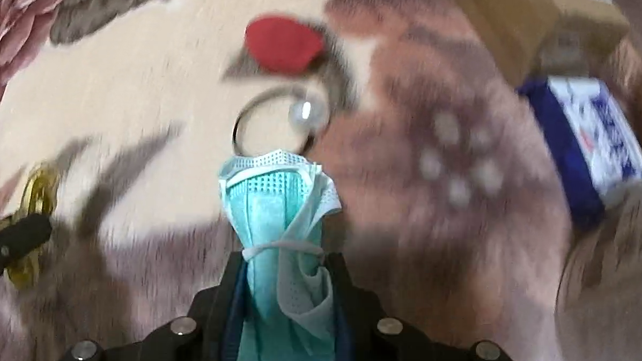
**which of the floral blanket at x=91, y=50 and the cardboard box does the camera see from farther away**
floral blanket

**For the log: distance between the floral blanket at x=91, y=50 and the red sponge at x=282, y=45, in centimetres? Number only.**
23.9

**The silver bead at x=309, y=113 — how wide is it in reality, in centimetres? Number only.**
2.2

